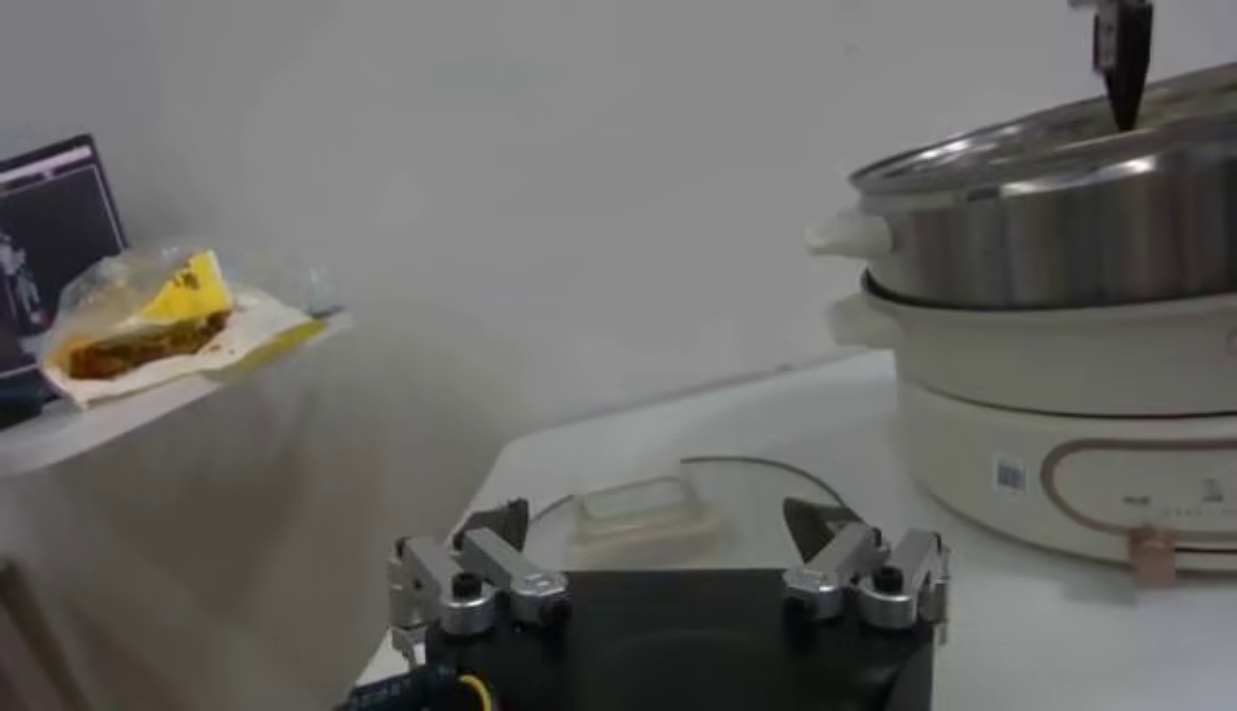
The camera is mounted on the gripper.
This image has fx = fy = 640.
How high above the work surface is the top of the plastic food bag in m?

Its top is 0.290 meters up.

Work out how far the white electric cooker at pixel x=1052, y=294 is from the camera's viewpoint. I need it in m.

About 0.294 meters from the camera.

